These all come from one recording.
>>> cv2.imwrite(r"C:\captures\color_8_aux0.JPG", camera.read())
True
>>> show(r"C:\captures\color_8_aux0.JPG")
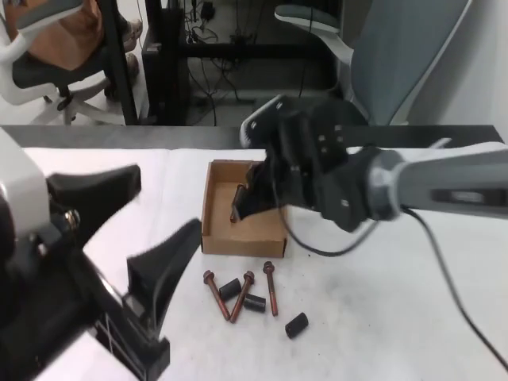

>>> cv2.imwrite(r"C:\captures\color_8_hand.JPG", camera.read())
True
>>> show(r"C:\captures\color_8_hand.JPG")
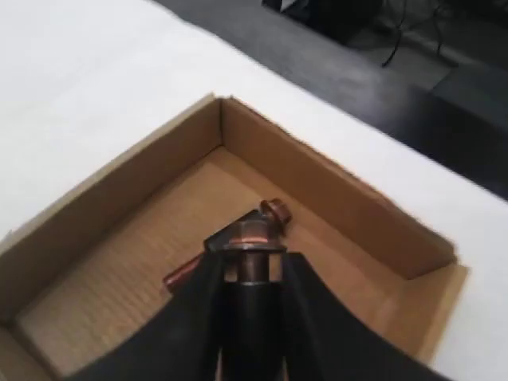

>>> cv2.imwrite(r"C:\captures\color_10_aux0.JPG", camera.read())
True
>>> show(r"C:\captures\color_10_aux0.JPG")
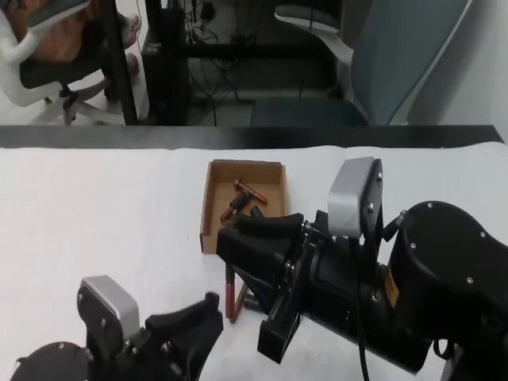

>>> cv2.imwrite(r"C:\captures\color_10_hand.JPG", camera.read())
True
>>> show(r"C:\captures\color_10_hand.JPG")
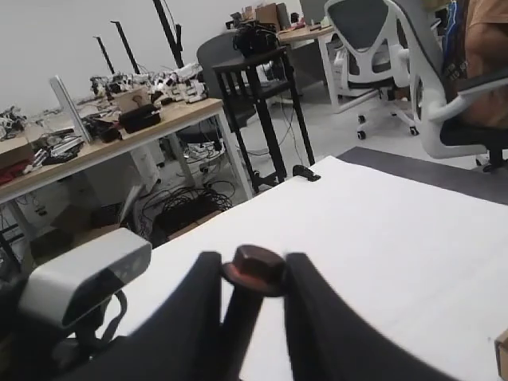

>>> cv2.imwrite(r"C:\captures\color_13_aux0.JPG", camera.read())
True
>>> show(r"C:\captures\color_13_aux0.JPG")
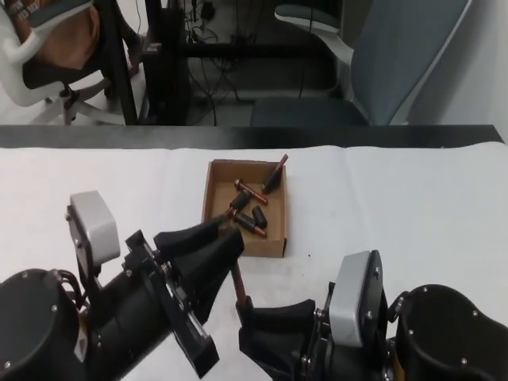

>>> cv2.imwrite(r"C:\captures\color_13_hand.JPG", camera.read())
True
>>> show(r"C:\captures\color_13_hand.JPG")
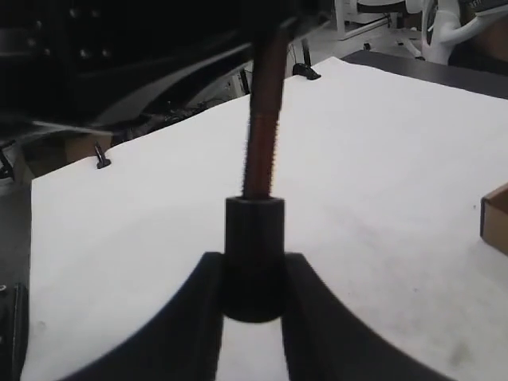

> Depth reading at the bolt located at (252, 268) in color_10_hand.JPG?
about 4.6 inches
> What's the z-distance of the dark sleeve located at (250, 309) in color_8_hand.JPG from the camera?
about 4.0 inches
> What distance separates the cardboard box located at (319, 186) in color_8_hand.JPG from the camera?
about 8.3 inches
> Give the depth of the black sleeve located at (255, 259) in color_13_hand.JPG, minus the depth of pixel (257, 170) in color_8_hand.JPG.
-5.3 inches
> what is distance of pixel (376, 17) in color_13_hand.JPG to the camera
about 122.3 inches
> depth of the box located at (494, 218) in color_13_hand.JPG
about 11.7 inches
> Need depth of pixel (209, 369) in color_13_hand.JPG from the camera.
about 3.5 inches
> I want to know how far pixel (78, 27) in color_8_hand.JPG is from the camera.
about 12.1 inches
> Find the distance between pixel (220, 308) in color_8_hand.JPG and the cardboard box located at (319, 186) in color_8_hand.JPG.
about 4.8 inches
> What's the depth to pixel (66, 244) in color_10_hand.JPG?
about 73.3 inches
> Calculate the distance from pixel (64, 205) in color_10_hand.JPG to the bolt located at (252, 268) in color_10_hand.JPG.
about 98.4 inches
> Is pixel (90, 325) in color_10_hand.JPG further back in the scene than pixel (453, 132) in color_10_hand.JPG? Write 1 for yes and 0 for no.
0
